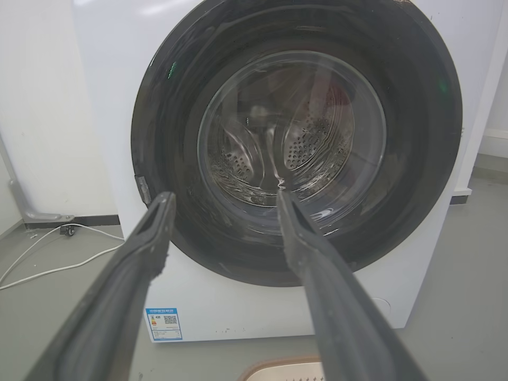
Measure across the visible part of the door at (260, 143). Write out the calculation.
True size ≈ 48.6 cm
Opposite edges: (132, 143), (459, 143)
Size in the image = 459 − 132 = 327 px
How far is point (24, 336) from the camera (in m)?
0.68
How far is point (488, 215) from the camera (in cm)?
105.3
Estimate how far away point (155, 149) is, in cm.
39.2
